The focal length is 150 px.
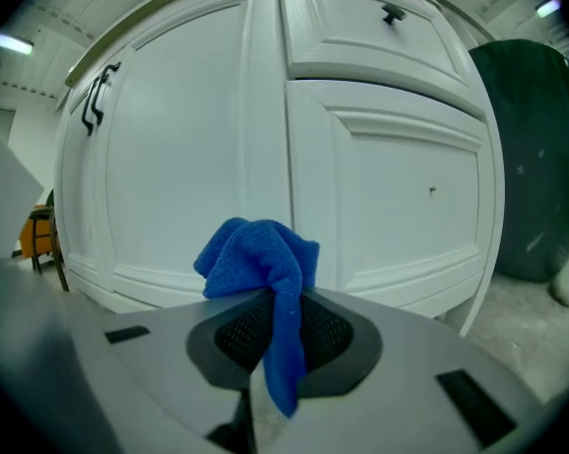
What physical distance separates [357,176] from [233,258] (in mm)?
112

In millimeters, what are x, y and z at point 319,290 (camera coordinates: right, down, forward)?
(24, 44, 99)

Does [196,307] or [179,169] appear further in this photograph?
[179,169]

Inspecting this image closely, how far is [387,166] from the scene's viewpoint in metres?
0.102

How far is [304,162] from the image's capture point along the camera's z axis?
0.350 feet

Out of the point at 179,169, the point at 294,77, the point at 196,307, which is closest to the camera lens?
the point at 196,307

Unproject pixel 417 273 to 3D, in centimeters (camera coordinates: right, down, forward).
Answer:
(13.7, 5.1, 12.1)

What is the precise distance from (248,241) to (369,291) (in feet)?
0.394

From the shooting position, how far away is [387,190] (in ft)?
0.349

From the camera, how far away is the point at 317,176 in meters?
0.108

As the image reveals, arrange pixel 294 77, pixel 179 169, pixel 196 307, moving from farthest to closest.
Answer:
pixel 179 169, pixel 294 77, pixel 196 307

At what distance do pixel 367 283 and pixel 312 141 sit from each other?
0.134m

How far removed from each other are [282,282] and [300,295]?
0.016 meters

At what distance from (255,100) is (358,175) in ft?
0.343

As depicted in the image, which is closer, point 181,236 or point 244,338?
point 244,338

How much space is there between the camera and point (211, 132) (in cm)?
10.5

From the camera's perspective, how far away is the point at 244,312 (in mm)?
73

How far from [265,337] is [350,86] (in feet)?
0.688

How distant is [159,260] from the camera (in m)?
0.134

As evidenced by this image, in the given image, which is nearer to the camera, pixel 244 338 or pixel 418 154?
pixel 244 338

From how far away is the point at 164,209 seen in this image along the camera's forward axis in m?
0.122

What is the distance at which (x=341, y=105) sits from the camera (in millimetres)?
92

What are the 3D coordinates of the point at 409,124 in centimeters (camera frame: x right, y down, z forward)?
(11.2, -8.9, 8.9)
